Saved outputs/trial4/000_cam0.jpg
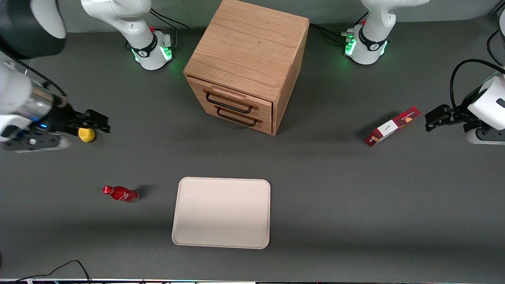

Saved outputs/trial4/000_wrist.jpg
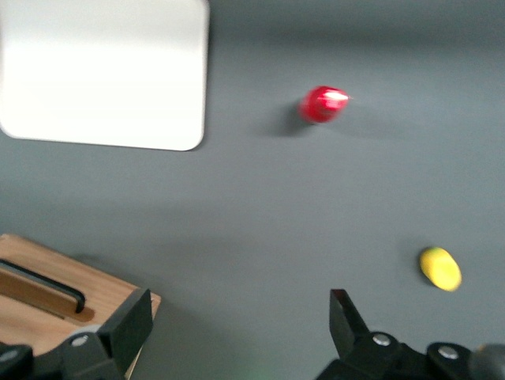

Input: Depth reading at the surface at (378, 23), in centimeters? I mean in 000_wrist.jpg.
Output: 52.4 cm
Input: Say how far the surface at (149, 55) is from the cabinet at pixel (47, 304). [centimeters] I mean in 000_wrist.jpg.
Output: 45.5 cm
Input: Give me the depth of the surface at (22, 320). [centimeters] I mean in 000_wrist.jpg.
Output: 45.7 cm
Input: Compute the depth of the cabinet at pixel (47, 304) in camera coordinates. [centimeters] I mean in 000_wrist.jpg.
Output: 48.9 cm
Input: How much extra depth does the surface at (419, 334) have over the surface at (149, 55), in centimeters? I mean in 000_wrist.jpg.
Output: 8.7 cm
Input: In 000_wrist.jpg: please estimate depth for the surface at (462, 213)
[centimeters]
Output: 58.1 cm
